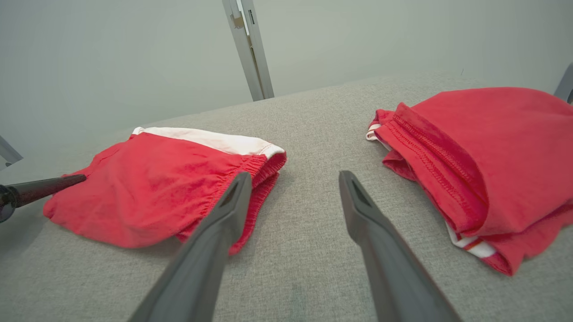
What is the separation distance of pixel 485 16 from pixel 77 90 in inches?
48.96

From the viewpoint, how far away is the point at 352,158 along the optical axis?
0.773 ft

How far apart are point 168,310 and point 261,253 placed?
13.0 centimetres

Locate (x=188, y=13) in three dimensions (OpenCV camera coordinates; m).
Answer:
(-0.263, -0.393, 0.582)

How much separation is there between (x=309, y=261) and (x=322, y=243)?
0.018 metres

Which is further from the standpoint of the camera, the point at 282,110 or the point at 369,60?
the point at 369,60

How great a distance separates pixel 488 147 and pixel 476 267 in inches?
3.50

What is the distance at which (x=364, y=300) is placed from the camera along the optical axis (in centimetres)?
14.1

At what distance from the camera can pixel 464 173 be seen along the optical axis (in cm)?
15.5

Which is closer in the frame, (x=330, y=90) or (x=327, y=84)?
(x=330, y=90)

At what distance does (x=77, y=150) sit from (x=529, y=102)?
0.672 metres

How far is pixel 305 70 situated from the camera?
0.682 metres

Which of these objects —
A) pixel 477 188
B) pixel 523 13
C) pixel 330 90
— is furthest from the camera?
pixel 523 13

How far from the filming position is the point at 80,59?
0.635 m

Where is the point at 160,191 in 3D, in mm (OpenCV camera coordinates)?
(-106, 27, 186)

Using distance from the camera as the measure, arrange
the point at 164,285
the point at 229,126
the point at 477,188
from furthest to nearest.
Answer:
the point at 229,126 > the point at 477,188 > the point at 164,285

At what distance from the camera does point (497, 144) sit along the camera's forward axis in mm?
168

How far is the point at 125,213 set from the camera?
178 millimetres

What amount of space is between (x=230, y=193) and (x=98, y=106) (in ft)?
2.957

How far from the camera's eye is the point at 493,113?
0.201m

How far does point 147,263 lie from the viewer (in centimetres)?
18.6

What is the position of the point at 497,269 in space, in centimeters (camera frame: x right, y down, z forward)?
(13.5, 7.1, 13.5)
